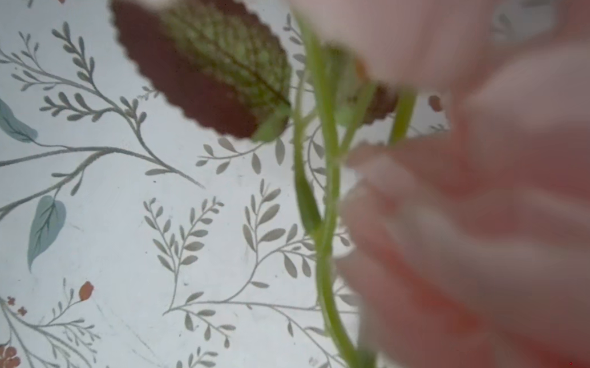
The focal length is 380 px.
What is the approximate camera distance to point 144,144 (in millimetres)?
173

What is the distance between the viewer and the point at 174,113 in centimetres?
16.9

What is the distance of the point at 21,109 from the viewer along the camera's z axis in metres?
0.190

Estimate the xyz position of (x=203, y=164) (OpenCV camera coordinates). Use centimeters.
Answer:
(-3.5, -0.7, 16.5)

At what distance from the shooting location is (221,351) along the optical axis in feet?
0.537

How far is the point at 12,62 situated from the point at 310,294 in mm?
156

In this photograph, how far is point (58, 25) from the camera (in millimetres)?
184

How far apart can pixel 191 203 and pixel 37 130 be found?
74 mm

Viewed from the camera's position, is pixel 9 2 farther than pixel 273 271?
Yes

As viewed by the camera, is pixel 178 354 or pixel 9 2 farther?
pixel 9 2

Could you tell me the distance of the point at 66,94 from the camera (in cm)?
18.4

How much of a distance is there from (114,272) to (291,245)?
0.078 meters

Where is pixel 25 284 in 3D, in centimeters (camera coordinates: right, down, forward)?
(-11.4, 4.2, 19.1)

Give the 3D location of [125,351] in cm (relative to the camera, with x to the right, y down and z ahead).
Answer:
(-7.0, 6.8, 17.7)

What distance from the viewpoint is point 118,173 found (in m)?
0.177

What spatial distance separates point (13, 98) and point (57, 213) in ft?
0.161

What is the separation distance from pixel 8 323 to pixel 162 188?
94mm

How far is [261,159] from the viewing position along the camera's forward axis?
0.519 ft

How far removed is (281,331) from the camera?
6.14 inches

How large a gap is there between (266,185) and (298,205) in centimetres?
1.5
